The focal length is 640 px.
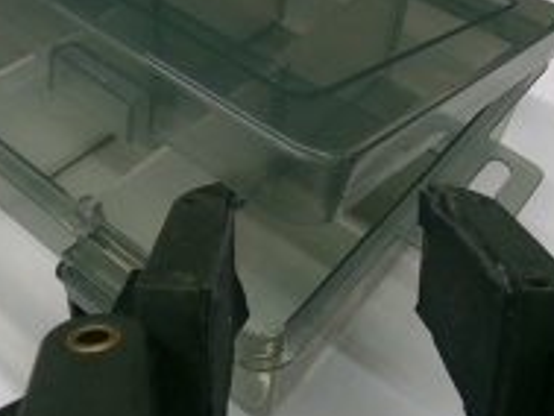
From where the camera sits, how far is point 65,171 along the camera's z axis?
188 mm

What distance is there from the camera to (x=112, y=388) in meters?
0.061

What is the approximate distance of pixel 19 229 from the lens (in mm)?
179

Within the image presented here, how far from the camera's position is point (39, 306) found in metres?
0.164

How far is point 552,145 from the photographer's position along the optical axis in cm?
21.3

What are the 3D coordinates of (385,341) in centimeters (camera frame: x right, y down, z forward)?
(2.8, 3.4, 16.3)

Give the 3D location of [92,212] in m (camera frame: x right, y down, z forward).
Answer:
(-0.033, 0.001, 0.115)

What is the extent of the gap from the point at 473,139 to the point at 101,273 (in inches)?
3.70

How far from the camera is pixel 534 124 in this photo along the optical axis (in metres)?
0.220

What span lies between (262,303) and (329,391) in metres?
0.028

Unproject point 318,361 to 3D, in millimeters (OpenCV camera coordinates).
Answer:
(10, 38, 158)

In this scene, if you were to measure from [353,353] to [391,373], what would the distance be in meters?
0.010

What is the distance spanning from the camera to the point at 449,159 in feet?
0.475

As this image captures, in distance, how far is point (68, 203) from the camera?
0.386 feet

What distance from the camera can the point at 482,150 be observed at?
15.7 cm

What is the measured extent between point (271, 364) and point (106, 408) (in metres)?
0.044
